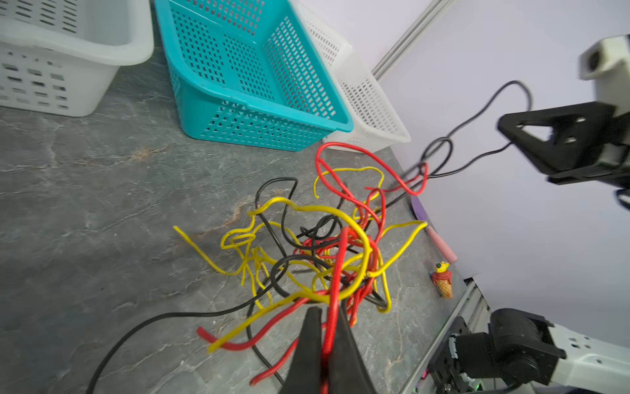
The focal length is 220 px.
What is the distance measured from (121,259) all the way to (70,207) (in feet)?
0.184

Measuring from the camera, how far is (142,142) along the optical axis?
24.2 centimetres

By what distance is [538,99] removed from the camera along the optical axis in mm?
561

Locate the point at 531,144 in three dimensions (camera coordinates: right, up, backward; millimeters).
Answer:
(235, 51, -244)

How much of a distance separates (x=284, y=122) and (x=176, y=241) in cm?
17.8

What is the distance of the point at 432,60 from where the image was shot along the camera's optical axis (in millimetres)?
723

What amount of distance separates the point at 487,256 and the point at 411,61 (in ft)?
2.069

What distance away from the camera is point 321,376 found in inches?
2.58

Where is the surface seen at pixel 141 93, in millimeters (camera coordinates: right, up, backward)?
(-215, 114, -268)

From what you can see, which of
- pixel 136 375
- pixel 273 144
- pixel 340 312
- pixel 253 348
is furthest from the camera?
pixel 273 144

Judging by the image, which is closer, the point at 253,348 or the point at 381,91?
the point at 253,348

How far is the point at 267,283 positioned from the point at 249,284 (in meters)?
0.022

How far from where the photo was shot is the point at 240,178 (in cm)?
30.2

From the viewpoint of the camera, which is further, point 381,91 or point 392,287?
point 381,91

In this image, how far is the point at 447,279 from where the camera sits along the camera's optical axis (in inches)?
18.97

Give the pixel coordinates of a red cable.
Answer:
(335,273)

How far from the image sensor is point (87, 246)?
0.177 meters

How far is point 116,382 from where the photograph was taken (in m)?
0.155
